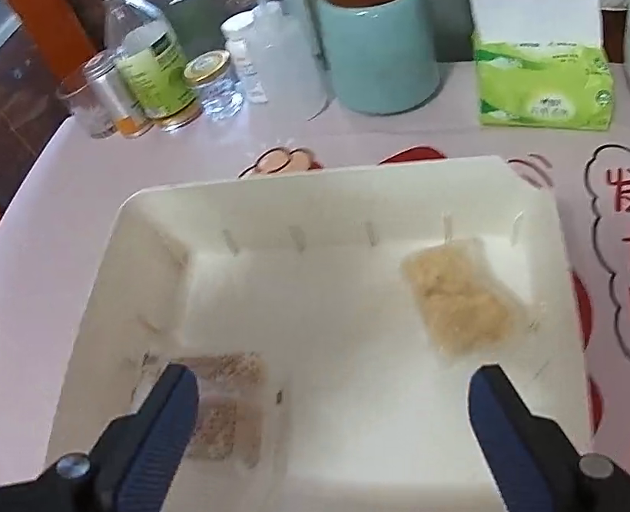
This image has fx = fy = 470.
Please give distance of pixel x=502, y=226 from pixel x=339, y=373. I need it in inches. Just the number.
6.3

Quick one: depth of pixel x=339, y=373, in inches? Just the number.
12.8

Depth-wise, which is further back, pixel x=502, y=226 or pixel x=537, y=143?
pixel x=537, y=143

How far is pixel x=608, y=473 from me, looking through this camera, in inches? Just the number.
2.6

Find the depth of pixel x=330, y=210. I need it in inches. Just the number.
13.6

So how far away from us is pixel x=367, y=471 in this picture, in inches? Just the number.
11.1

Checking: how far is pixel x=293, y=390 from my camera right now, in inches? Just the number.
12.8

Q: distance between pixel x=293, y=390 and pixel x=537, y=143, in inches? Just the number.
12.0

